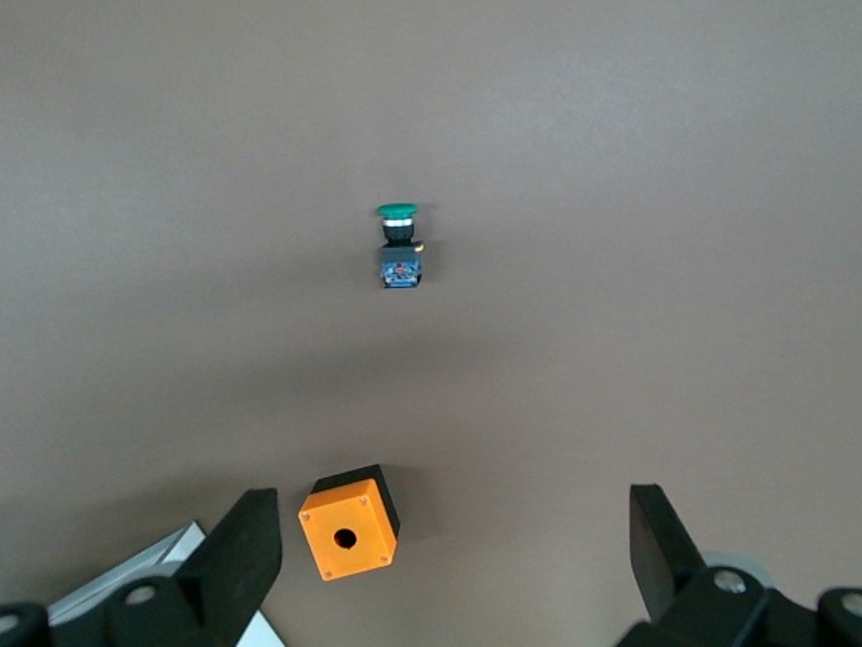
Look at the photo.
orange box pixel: (347, 522)
